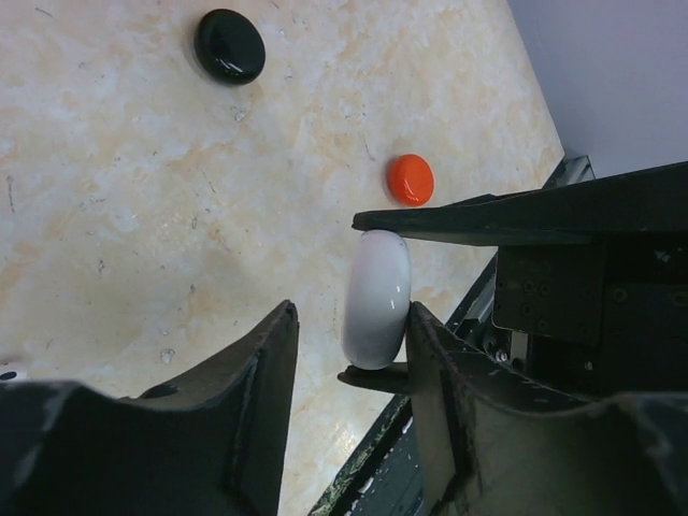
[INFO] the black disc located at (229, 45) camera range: 27.7 centimeters
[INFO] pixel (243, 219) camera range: 29.6 centimeters
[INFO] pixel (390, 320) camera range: 13.3 centimeters
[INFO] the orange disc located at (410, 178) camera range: 37.8 centimeters
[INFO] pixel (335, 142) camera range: 35.3 centimeters
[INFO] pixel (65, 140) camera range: 23.2 centimeters
